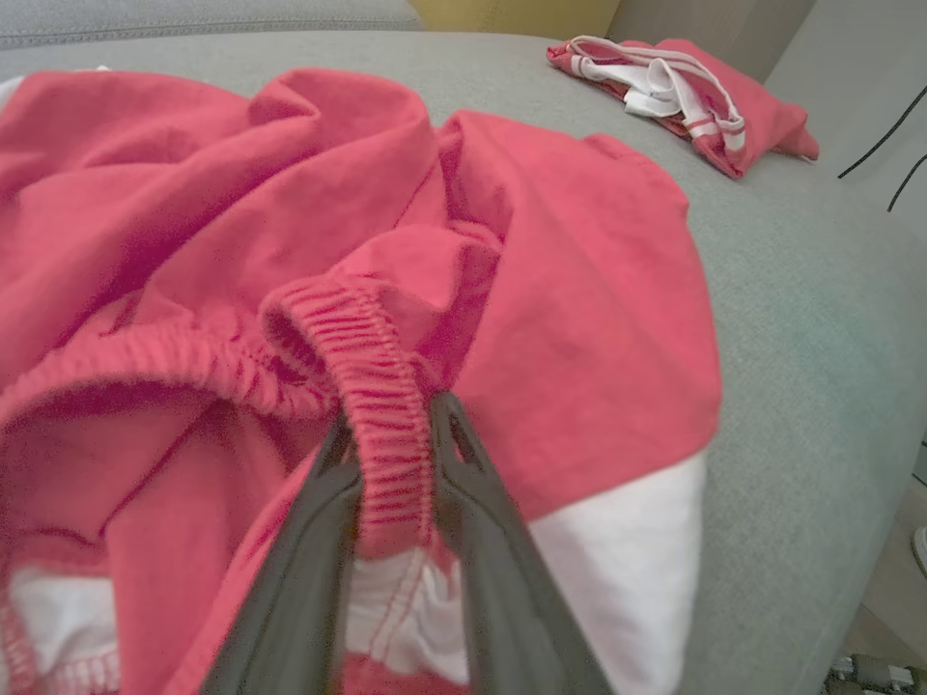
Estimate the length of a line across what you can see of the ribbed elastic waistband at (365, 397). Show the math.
Actual size: about 5.5 cm
Edge pixels: (321, 277), (419, 545)
Apparent size = sqrt((419 - 321)^2 + (545 - 277)^2) = 285 px
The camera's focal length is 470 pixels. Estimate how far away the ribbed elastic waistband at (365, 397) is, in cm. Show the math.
Depth = focal length * actual size / apparent size = 470 * 5.5 / 285 = 9.1 cm
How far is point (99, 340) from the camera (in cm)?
9.4
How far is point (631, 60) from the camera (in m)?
0.338
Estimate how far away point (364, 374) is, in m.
0.089
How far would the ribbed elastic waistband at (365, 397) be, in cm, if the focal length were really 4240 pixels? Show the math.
Depth = focal length * actual size / apparent size = 4240 * 5.5 / 285 = 81.8 cm
